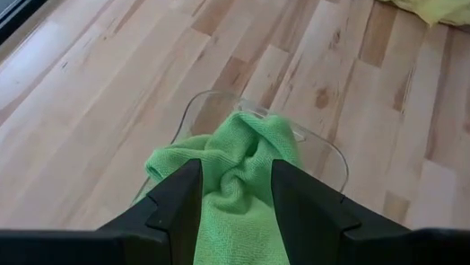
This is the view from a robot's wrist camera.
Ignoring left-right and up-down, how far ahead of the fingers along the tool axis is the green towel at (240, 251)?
3.4 in.

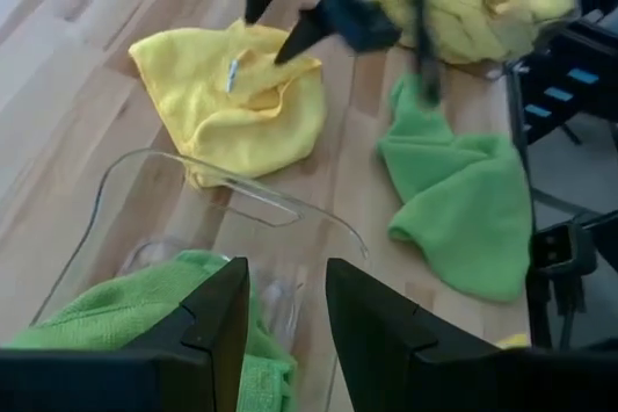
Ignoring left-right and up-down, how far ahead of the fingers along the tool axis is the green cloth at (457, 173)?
10.5 in.

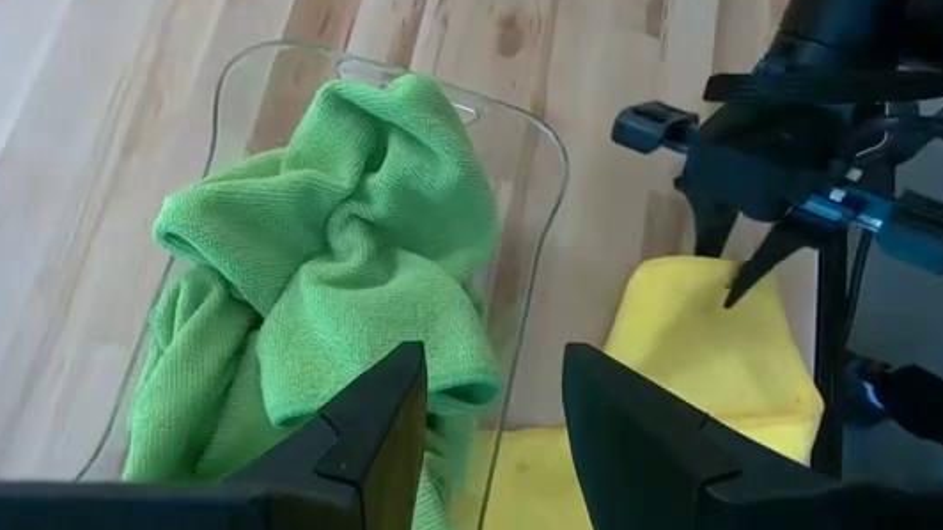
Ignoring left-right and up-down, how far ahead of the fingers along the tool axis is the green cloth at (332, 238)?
6.5 in.

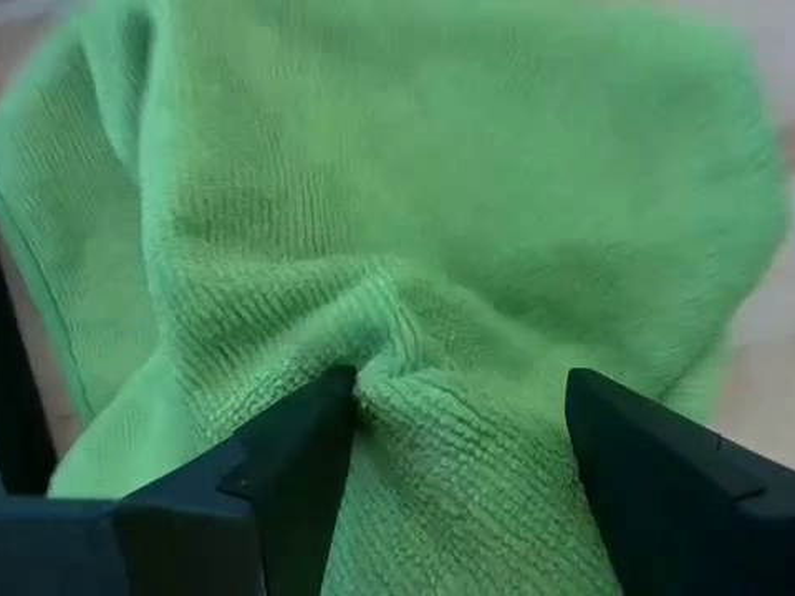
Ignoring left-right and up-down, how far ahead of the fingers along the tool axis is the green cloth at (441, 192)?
1.5 in.

